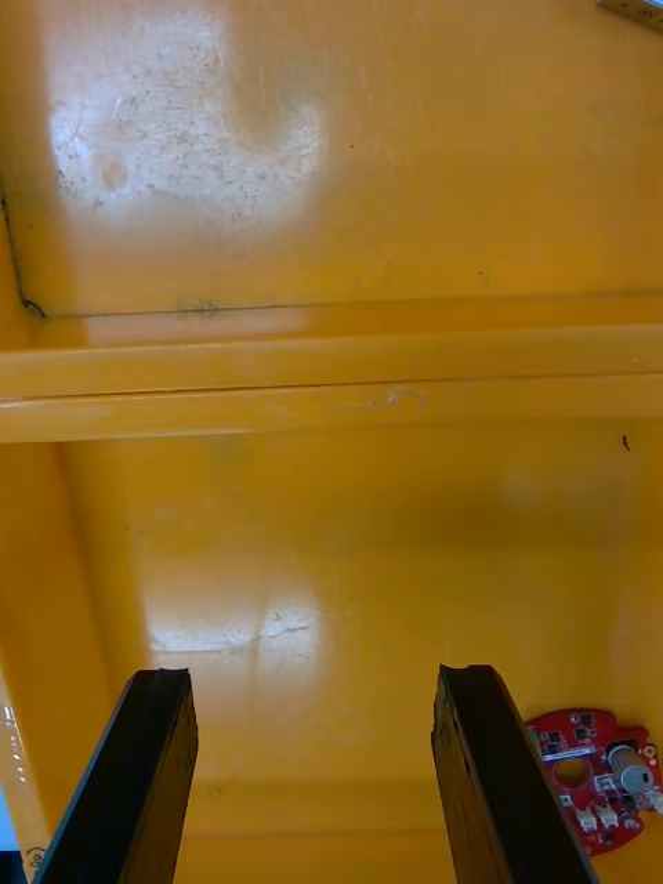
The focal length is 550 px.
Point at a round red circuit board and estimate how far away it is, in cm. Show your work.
Position in the image: (594, 775)
Opposite edges: (577, 707), (635, 836)
Size in pixels = sqrt((635 - 577)^2 + (836 - 707)^2) = 141 px
True size: about 8.0 cm
Distance = focal length * true size / size in pixels = 550 * 8.0 / 141 = 31.2 cm
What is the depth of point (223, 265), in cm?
22.5
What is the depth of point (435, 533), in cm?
25.9
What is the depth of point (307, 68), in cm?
20.2
